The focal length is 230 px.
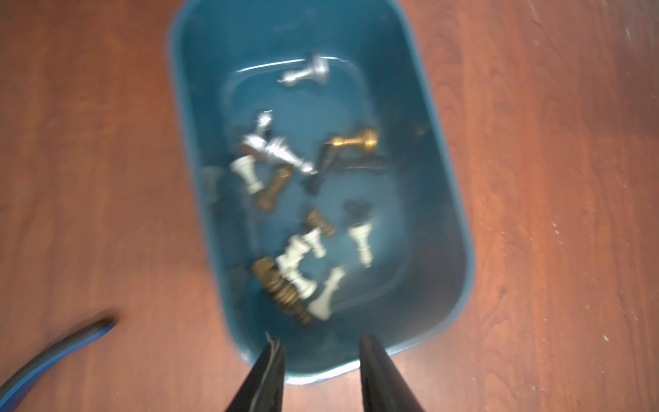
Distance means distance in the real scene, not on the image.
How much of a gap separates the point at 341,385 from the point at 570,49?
1.420ft

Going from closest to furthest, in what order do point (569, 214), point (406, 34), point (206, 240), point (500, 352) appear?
point (206, 240)
point (406, 34)
point (500, 352)
point (569, 214)

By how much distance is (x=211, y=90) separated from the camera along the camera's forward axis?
18.6 centimetres

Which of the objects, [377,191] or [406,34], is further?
[377,191]

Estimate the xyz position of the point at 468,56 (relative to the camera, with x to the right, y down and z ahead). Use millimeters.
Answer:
(158, -158, 254)

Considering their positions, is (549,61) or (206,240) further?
(549,61)

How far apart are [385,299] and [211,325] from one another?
146mm

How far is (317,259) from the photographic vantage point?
0.200 m

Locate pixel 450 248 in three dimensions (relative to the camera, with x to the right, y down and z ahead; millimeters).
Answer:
(90, 26, 166)

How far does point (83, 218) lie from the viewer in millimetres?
182

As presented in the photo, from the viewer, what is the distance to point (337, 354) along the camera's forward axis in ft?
0.492

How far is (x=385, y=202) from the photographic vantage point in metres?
0.214

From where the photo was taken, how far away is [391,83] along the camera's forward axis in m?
0.195

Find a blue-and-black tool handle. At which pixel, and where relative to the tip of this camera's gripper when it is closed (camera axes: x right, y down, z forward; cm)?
[53, 352], offset (-19.3, 4.4, 6.6)

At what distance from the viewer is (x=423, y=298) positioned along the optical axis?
0.175 metres

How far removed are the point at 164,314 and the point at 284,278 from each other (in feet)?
0.322

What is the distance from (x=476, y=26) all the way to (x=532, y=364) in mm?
340

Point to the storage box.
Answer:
[200, 106]

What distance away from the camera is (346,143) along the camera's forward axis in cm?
20.8
